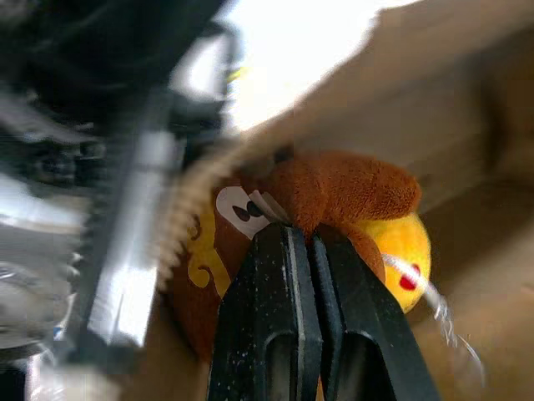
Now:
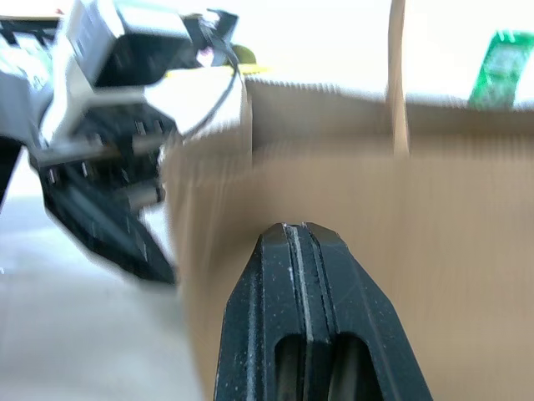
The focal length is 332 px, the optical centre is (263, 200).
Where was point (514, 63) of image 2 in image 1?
out of view
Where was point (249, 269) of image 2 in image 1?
on the gripper
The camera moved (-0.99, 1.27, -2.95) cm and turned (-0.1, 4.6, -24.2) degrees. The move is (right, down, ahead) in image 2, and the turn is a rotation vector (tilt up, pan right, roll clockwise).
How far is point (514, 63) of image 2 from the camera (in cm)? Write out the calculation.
Same point in image 1: out of view, so can't triangulate
Depth by eye ≈ 42.9 cm
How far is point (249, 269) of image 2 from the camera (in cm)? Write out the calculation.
Same point in image 1: it moves with the camera, so can't triangulate
Depth by eye ≈ 7.1 cm
